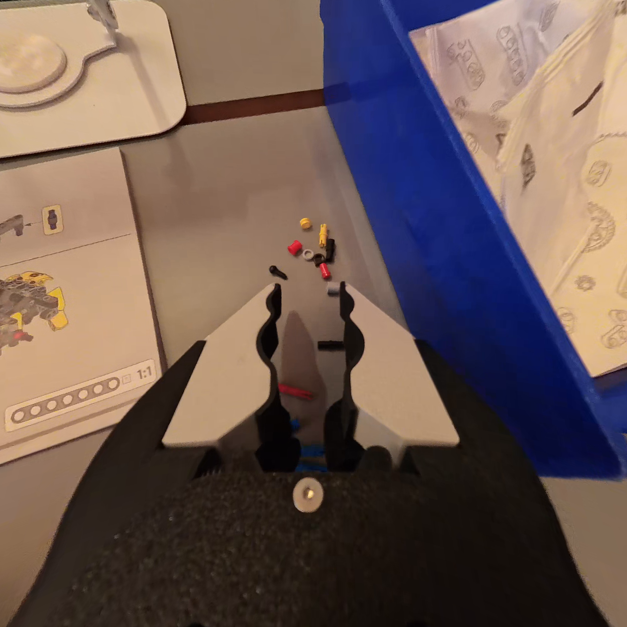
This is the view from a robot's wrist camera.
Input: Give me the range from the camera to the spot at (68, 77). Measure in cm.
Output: 20.6 cm
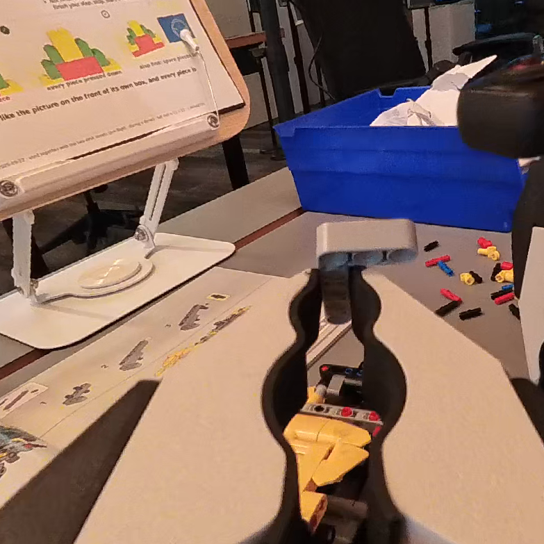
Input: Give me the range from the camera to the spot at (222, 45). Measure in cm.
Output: 58.6 cm
